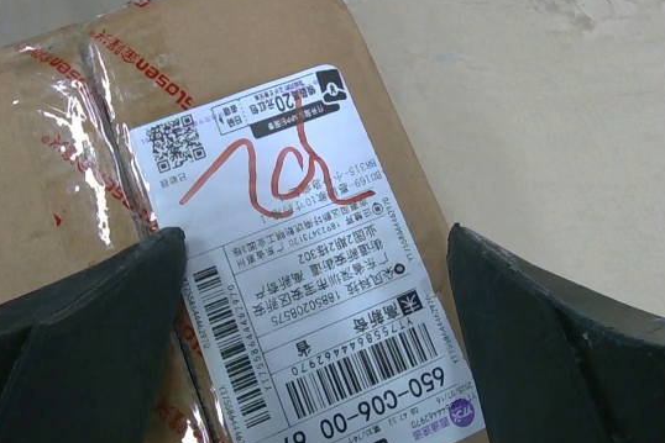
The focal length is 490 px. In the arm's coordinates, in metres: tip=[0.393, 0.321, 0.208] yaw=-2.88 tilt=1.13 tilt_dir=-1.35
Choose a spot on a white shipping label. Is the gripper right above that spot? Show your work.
White shipping label: pixel (334, 357)
Spot straight below the gripper: (309, 242)
Offset right in the picture: about 0.008 m
Offset up in the picture: about -0.036 m
Picture right, in the arm's axes = (cos(yaw), sin(yaw)) = (cos(-2.88), sin(-2.88)) = (-0.966, -0.259)
Picture up, in the arm's axes = (-sin(yaw), cos(yaw)) = (0.259, -0.966)
Move = offset right * picture right + offset up * picture up = 0.008 * (-0.966, -0.259) + (-0.036) * (0.259, -0.966) = (-0.017, 0.033) m
New position = tip + move = (0.393, 0.321) + (-0.017, 0.033) = (0.376, 0.354) m
Length of the move = sqrt((-0.017)^2 + 0.033^2) = 0.037 m
Lined up (within 0.02 m)? 0.037 >= 0.02, so no
